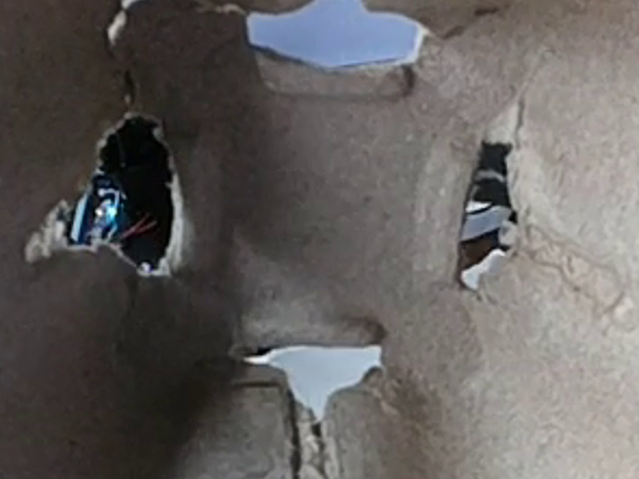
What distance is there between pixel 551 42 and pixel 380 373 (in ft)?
0.174

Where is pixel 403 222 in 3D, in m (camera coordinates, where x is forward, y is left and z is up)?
(0.104, -0.012, 0.002)

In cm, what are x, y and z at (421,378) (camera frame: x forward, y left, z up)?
(10.7, -1.5, -2.0)

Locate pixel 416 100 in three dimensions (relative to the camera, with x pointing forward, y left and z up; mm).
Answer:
(99, -13, 19)

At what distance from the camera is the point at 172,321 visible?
10.0 centimetres

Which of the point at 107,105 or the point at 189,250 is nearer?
the point at 107,105

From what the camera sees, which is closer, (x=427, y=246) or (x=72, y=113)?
(x=72, y=113)

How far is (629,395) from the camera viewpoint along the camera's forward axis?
0.274 ft

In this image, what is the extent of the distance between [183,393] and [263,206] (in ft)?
0.091

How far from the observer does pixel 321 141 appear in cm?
10.0

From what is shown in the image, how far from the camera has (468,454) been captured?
0.319 feet

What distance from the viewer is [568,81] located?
88mm

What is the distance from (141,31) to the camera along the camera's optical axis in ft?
0.302

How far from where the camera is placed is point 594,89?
8.6 cm

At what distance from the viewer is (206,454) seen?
9.0 cm

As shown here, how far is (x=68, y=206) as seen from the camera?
77 millimetres

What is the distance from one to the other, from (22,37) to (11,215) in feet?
0.057

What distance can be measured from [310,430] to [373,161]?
0.123 feet

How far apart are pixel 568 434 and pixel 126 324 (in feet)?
0.197

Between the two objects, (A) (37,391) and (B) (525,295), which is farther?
(B) (525,295)

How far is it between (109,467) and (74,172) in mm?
35
